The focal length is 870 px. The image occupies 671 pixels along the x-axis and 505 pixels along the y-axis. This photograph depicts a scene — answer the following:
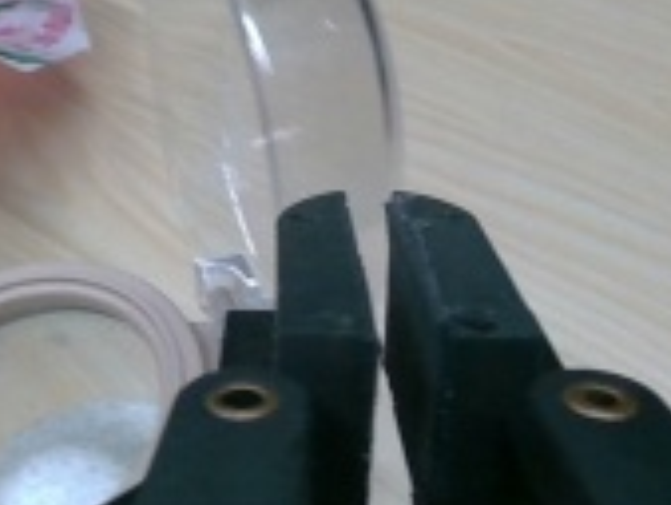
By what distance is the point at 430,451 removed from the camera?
0.080 metres

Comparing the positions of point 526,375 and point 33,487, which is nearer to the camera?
point 526,375

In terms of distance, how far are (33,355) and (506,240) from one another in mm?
176

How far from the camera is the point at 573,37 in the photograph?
1.283 feet

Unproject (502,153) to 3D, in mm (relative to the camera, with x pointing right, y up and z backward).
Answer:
(66, 40, -346)

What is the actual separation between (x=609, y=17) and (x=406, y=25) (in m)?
0.093

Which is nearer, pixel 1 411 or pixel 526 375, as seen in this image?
pixel 526 375

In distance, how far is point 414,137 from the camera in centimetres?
35.6

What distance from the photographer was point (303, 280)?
88 mm

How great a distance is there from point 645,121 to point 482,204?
81 mm

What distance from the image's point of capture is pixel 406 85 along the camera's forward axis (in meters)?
0.379

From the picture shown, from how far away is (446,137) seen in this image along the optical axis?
0.354 metres

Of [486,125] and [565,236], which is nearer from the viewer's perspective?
[565,236]

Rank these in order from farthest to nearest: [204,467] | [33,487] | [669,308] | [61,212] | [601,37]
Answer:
[601,37] > [61,212] > [669,308] > [33,487] > [204,467]

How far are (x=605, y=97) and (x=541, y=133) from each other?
36 mm

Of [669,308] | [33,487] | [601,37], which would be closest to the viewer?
[33,487]

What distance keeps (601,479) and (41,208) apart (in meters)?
0.317

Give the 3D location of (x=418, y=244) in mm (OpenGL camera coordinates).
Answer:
(9, 1, -95)

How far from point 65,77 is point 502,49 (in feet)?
0.672

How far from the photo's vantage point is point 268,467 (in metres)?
0.064

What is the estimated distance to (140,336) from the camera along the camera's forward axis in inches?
7.68

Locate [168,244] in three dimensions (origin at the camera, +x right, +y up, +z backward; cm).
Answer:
(-6.4, 0.3, -32.7)

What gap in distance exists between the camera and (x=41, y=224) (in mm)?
340
